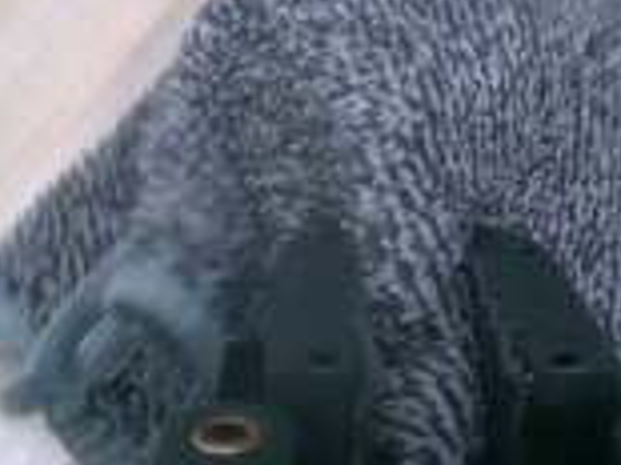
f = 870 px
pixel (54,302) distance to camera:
10.3 cm
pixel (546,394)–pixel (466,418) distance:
1.4 cm
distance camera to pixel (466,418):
8.4 cm
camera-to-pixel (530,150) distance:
10.4 cm
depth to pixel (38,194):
13.3 cm
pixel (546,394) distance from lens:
7.1 cm
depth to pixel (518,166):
10.2 cm
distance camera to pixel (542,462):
7.3 cm
